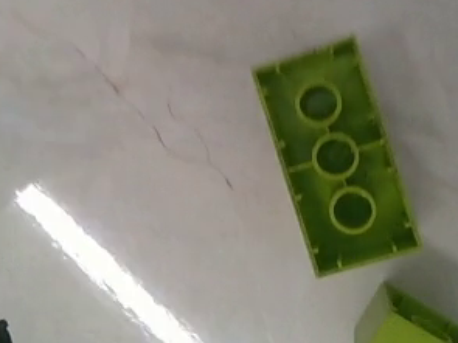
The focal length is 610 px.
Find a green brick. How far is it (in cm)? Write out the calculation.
Position in the image: (328, 131)
Endpoints: (302, 54), (369, 261)
Size in the image = √((369 − 302)² + (261 − 54)²) = 218 px
Actual size ≈ 6.2 cm
Depth = focal length × actual size / size in the image = 610 × 6.2 / 218 = 17.3 cm
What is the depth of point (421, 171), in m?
0.192
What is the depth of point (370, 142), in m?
0.175
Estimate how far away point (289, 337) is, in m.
0.198
